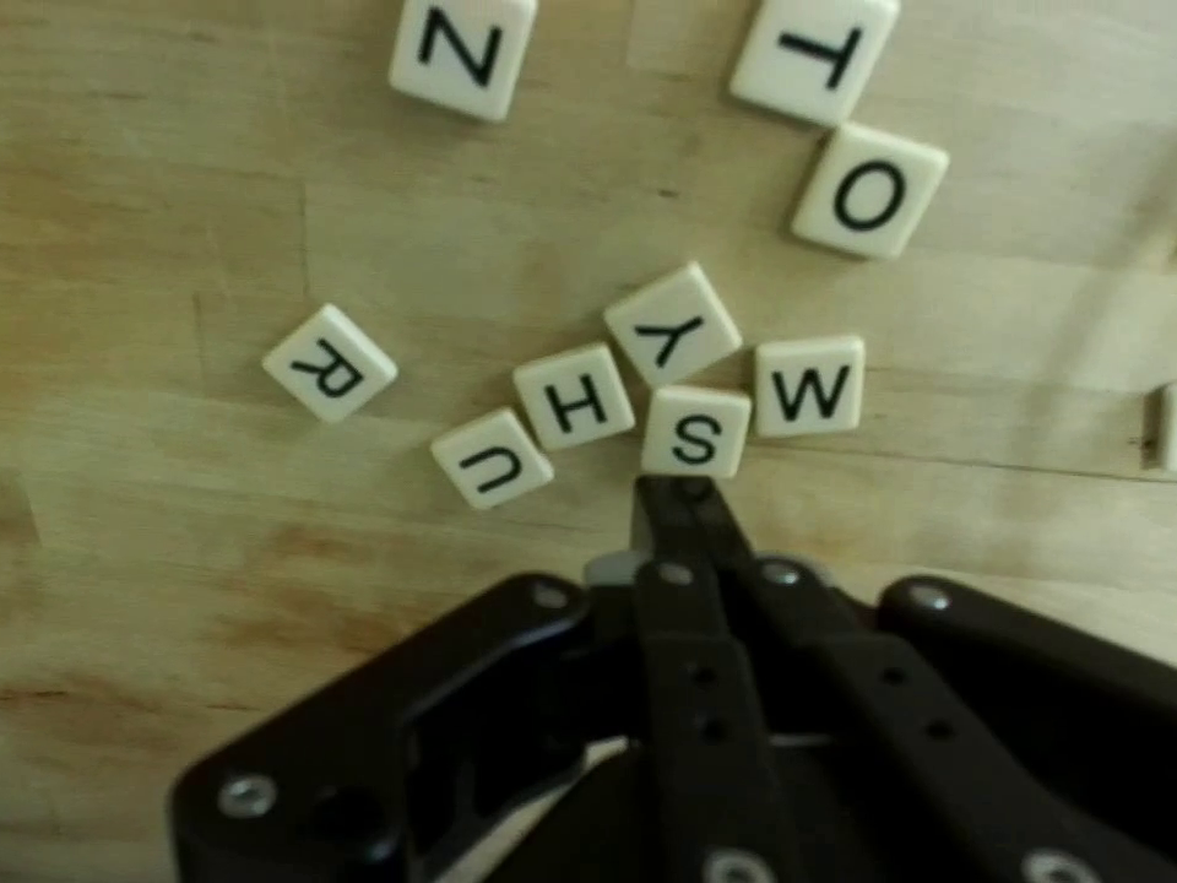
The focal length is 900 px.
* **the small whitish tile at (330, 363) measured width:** 19 mm
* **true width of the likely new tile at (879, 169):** 19 mm
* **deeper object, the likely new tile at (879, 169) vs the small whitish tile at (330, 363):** the small whitish tile
